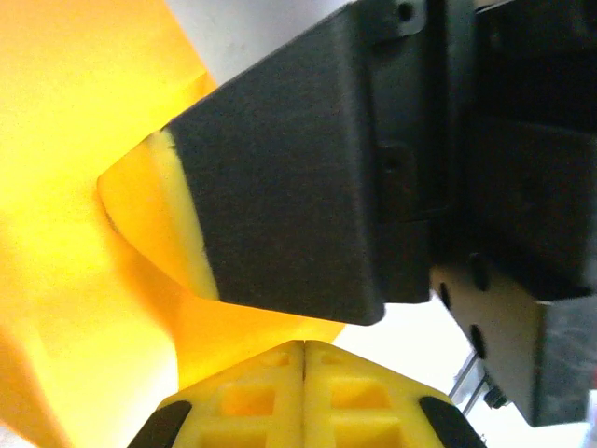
**Question:** distance camera the spot at pixel (254,93)
Answer in centimetres. Digits only.
**Answer:** 6.0

**Question:** Work out how far the spot at pixel (254,93) is from the spot at pixel (50,375). Answer in centimetres. Digits only.
**Answer:** 9.0

**Question:** Camera distance of the spot at pixel (47,28) in centimetres? Digits only.
**Answer:** 8.3

